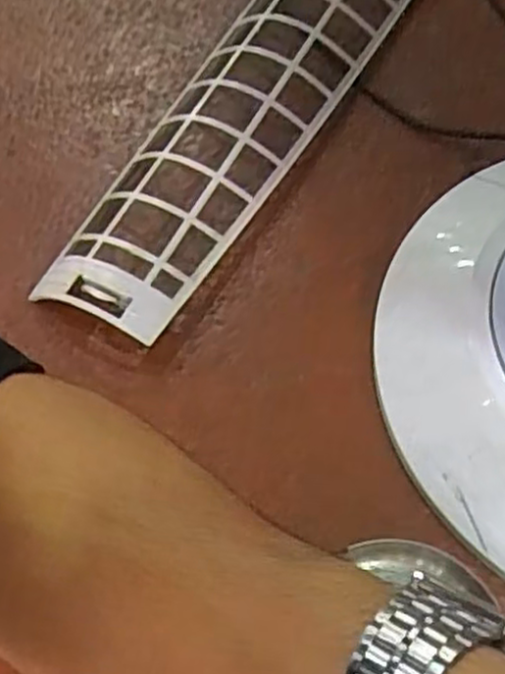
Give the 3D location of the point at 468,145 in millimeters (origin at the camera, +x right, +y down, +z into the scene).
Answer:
(164, -145, 553)

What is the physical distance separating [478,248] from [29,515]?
0.350 meters

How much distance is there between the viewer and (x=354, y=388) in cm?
47.9

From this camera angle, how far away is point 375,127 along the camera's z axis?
1.927 ft

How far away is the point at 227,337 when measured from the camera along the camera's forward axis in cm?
51.3

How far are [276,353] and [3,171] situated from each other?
28.3 centimetres

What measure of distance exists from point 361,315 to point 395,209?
0.305 feet

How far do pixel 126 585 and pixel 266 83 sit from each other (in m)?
0.510

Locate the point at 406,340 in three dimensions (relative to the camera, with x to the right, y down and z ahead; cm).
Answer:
(9.8, 0.2, 46.8)

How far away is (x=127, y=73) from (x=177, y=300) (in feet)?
0.896

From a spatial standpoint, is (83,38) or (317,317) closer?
(317,317)

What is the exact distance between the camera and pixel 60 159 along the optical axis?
0.600m

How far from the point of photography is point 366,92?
59.5cm

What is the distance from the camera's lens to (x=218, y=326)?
51.6 cm

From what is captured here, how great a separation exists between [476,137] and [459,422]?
0.240 meters

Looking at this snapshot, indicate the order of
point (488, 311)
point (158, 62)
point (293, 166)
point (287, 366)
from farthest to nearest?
point (158, 62) > point (293, 166) > point (287, 366) > point (488, 311)

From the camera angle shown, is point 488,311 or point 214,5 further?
point 214,5

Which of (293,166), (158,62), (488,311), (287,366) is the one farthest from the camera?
(158,62)

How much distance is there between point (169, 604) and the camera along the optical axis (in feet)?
0.518

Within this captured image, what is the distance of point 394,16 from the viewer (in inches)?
24.27

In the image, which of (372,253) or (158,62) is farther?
(158,62)

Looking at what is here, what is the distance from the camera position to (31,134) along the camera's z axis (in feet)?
2.028

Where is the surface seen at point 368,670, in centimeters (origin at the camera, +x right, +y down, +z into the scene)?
(2.0, 5.8, 12.9)
